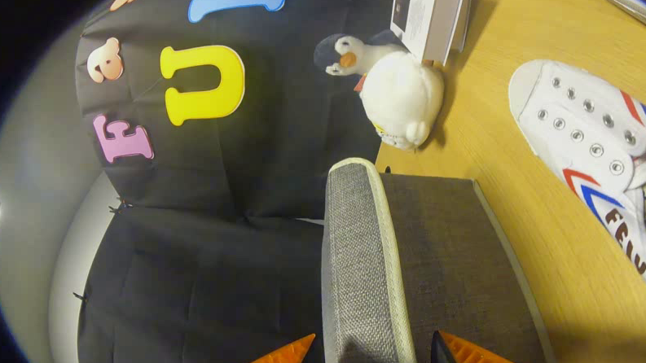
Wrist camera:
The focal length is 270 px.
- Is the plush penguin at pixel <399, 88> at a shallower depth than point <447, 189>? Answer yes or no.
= no
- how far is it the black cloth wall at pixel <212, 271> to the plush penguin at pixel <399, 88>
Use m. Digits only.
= 0.902
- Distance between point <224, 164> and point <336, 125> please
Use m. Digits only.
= 0.464
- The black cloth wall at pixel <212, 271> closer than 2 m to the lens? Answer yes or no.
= yes
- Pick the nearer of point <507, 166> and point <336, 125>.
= point <507, 166>
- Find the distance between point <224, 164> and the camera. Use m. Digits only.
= 1.001
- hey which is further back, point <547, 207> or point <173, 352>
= point <173, 352>
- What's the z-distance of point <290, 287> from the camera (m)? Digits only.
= 0.864
